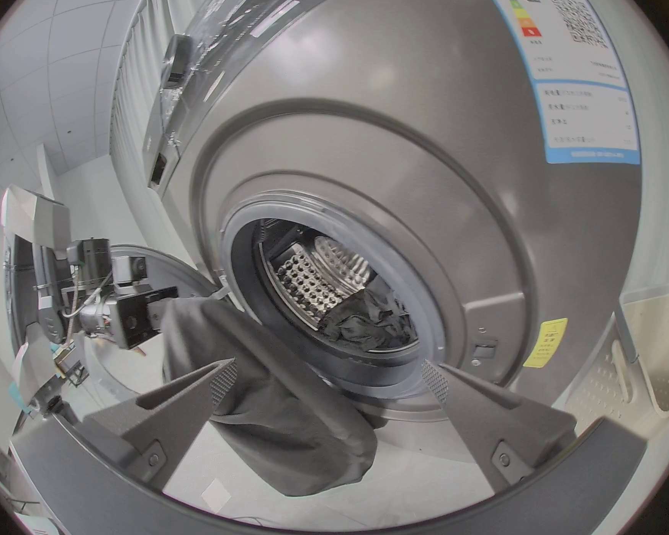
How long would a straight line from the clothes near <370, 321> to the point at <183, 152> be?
40.9 centimetres.

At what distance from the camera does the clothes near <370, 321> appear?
38.8 centimetres.

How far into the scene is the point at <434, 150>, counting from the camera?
8.5 centimetres.

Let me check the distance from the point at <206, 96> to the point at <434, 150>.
18.9 centimetres.

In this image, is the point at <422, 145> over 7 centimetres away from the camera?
Yes.

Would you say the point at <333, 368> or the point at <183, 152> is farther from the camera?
The point at <333, 368>.

